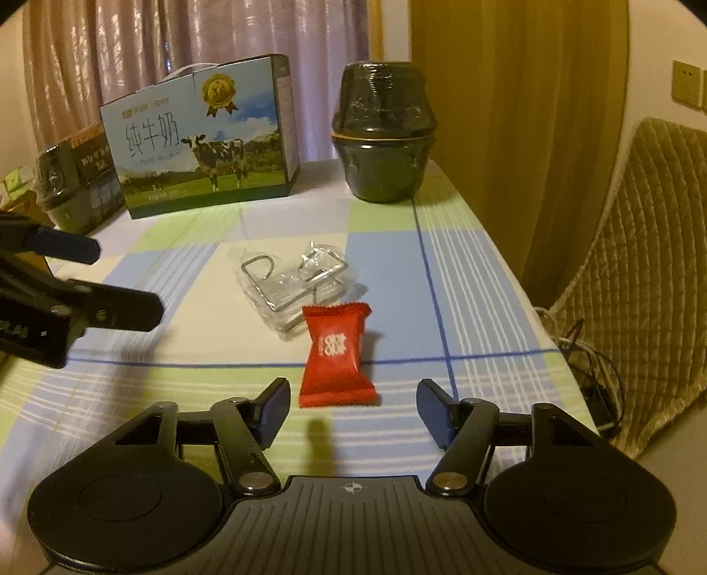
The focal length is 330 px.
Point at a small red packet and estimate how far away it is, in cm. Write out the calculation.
Pixel: (332, 380)
Opposite edges: (333, 306), (338, 404)
Apparent size = √((338 − 333)² + (404 − 306)²) = 98 px
True size ≈ 6.2 cm
Depth = focal length × true size ÷ apparent size = 330 × 6.2 ÷ 98 = 20.9 cm
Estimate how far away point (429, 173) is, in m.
0.480
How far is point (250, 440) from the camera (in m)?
0.073
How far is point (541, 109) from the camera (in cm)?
47.6
